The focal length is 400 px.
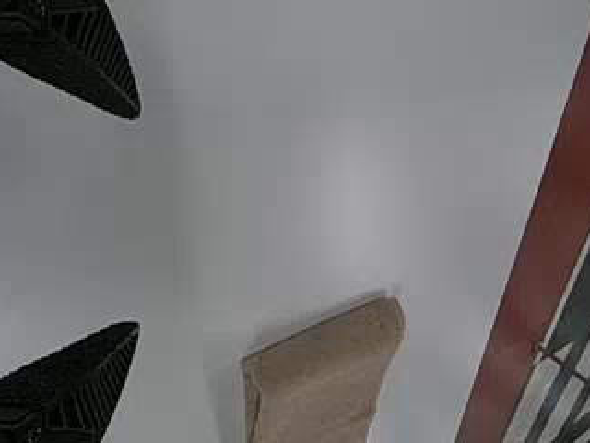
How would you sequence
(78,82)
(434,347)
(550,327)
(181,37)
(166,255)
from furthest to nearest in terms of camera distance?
1. (550,327)
2. (434,347)
3. (166,255)
4. (181,37)
5. (78,82)

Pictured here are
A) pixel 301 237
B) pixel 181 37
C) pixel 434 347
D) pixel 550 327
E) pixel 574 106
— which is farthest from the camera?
pixel 550 327

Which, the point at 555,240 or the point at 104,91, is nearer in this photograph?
the point at 104,91

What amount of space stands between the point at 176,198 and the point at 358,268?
19.5 centimetres

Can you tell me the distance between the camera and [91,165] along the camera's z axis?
9.06 inches

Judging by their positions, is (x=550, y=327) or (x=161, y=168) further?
(x=550, y=327)

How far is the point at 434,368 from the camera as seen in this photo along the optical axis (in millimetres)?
565

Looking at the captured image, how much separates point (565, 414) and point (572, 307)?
7.714 ft

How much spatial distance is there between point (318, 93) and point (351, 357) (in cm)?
25.1

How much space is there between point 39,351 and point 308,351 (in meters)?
0.219

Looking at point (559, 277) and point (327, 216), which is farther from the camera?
point (559, 277)

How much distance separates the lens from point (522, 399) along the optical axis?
3592 mm

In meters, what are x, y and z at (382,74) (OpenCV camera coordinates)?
(0.066, -0.111, 0.300)

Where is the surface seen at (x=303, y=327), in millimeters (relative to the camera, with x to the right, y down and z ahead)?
(8, 102, 386)

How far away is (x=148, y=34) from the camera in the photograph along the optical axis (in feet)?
0.707

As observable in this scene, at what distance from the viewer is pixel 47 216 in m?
0.231

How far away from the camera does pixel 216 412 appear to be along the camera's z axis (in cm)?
37.8

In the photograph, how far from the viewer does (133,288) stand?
27.9 cm

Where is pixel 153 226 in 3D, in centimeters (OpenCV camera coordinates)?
(-9.3, 0.3, 26.5)

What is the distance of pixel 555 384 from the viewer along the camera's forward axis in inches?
153.87

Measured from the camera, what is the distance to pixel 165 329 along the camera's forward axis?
307mm

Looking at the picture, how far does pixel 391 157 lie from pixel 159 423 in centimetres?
30.7

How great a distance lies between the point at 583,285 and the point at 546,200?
4.458 feet
